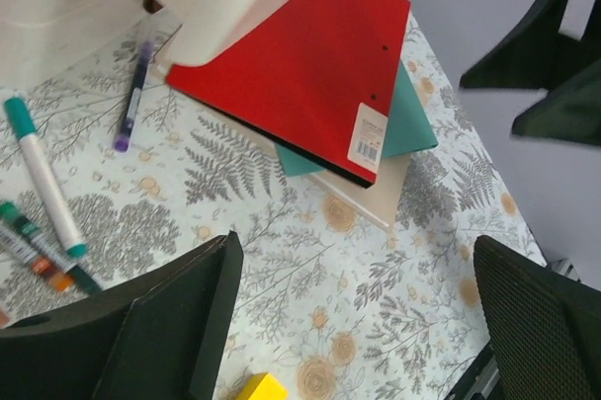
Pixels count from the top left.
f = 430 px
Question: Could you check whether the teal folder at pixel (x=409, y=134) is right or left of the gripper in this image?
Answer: right

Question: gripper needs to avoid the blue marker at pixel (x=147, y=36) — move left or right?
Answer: right

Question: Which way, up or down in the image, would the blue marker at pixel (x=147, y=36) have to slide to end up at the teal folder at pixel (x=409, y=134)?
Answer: down

